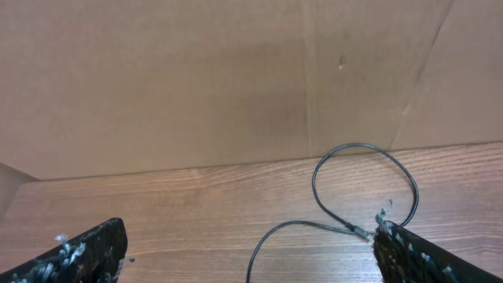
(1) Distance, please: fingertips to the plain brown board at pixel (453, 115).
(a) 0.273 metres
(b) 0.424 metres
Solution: (b) 0.424 metres
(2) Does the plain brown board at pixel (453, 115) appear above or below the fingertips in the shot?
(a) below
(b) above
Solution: (b) above
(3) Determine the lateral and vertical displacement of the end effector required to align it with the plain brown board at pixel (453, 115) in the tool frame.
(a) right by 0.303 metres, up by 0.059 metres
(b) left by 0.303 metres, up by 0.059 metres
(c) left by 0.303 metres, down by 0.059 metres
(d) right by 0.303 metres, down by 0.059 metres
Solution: (d) right by 0.303 metres, down by 0.059 metres
